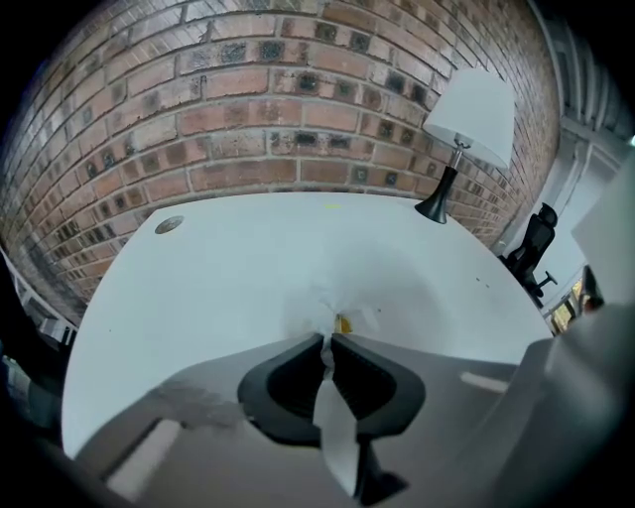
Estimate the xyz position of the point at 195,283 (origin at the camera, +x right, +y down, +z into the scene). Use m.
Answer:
(-0.134, 0.026, 0.131)

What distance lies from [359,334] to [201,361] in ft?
0.44

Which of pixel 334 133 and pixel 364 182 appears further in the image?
pixel 364 182

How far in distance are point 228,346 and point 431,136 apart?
59.5cm

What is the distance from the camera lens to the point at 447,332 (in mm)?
121

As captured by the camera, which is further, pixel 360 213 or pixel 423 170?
pixel 423 170

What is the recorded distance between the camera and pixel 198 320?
0.347 feet

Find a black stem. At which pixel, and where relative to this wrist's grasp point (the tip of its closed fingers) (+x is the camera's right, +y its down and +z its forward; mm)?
(438,200), offset (288, -202, 201)

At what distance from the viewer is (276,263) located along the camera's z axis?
16.6cm

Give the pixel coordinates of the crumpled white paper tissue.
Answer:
(327, 307)

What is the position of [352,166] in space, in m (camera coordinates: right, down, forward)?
(0.075, -0.225, 0.325)

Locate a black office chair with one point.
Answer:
[532,248]

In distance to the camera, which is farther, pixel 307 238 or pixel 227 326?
pixel 307 238

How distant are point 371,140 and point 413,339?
393mm

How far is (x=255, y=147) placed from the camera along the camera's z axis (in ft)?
0.80

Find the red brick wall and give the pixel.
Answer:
[277, 108]

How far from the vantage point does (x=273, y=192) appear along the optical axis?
1.021ft

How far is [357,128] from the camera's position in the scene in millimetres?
262

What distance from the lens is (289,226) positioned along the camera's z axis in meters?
0.22

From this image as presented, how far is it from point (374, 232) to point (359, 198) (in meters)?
0.14

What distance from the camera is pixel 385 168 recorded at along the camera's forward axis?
34.5cm
